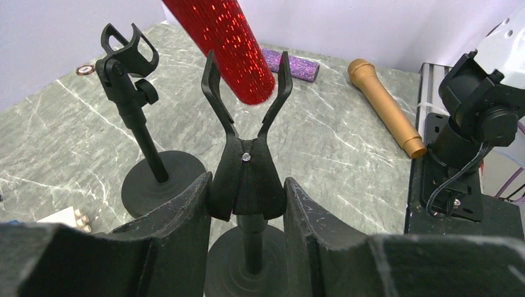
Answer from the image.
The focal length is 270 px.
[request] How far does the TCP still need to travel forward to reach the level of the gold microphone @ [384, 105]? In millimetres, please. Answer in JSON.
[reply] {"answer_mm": 262}
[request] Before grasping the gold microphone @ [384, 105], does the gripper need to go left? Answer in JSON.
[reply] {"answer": false}
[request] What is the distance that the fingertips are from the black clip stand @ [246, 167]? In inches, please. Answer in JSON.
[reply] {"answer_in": 1.1}
